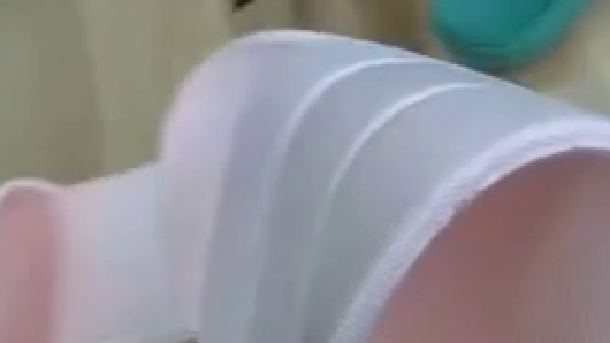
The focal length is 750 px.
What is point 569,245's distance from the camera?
0.16 meters

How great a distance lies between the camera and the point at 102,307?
1.161ft

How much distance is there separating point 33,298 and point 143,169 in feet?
0.28

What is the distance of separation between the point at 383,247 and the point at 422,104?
38 mm

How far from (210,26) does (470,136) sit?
305mm

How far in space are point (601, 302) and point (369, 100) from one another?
0.217 feet

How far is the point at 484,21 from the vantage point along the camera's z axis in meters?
0.45

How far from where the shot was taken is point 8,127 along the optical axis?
469mm

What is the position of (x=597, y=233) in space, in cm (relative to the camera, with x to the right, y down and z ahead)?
(6.0, 1.3, 15.7)

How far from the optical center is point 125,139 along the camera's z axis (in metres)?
0.41

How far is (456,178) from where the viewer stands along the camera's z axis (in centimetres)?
10.2

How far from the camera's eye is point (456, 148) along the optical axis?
0.361ft

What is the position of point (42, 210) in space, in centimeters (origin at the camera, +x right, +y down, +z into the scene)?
(-12.9, 1.9, 35.9)

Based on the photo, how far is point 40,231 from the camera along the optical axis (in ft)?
1.17

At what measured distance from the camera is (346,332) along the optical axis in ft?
0.32

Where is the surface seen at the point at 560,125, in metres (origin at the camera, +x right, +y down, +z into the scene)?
(0.036, -0.006, 0.110)
